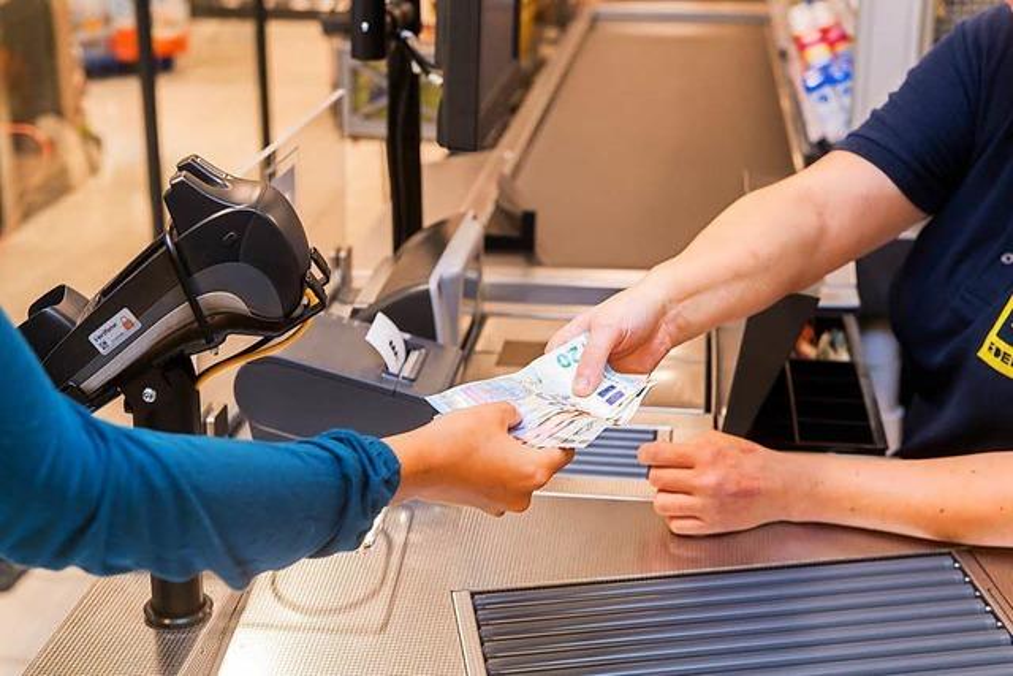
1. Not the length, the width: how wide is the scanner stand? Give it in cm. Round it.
5
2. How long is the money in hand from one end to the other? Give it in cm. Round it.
18
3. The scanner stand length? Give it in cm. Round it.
19
